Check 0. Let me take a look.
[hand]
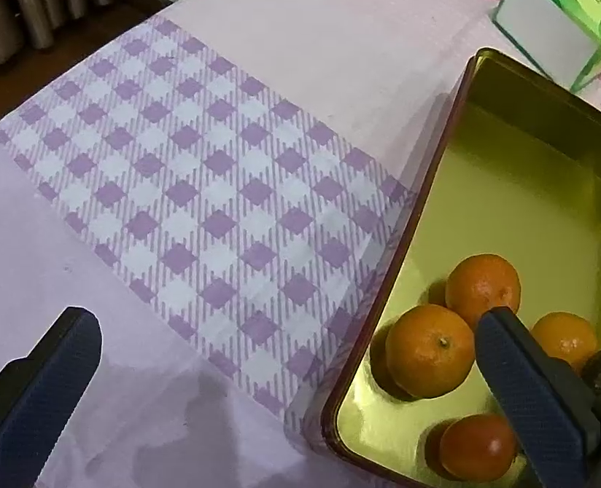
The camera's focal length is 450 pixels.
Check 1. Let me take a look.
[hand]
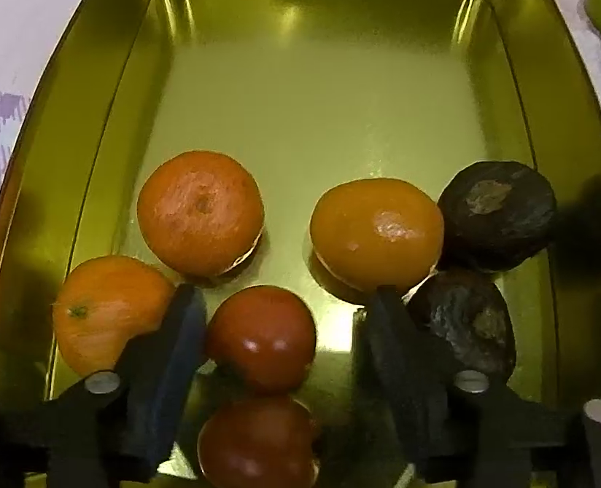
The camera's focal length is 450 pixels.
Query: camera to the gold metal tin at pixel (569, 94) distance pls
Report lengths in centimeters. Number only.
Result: 12.9
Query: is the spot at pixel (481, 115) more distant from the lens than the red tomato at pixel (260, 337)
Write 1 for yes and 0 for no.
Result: 1
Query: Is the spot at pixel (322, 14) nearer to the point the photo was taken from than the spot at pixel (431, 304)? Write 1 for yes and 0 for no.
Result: 0
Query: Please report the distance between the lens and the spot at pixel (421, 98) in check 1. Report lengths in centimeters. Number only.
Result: 17.1
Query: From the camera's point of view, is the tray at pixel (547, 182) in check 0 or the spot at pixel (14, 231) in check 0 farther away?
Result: tray at pixel (547, 182) in check 0
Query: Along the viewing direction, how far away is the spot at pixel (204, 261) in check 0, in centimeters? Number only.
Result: 20.8
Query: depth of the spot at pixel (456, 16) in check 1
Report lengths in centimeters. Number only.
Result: 18.6
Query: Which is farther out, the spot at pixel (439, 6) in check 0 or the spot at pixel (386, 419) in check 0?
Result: spot at pixel (439, 6) in check 0
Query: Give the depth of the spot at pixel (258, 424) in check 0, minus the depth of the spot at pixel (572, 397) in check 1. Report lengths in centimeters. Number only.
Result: 6.0
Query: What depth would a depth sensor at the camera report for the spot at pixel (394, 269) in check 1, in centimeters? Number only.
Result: 12.2
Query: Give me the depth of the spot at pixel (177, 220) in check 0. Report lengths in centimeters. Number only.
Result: 21.5
